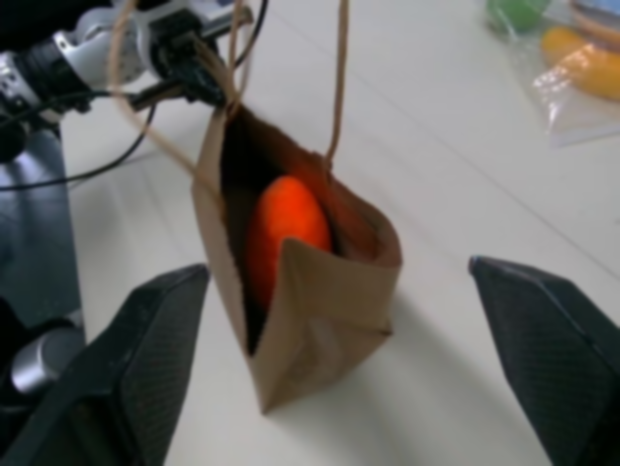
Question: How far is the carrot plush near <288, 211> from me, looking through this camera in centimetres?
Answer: Approximately 21.7 cm.

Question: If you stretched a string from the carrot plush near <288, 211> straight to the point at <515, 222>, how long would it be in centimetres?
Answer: Approximately 22.3 cm.

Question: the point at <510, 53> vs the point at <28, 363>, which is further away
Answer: The point at <510, 53>.

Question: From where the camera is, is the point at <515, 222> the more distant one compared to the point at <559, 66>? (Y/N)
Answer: N.

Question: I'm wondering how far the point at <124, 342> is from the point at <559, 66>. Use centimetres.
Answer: Approximately 52.0 cm.

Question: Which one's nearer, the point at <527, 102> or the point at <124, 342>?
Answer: The point at <124, 342>.

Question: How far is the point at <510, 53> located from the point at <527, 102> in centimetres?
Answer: Approximately 9.2 cm.

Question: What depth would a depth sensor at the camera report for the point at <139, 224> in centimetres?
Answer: Approximately 38.2 cm.

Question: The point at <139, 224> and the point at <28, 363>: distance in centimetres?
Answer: Approximately 18.5 cm.

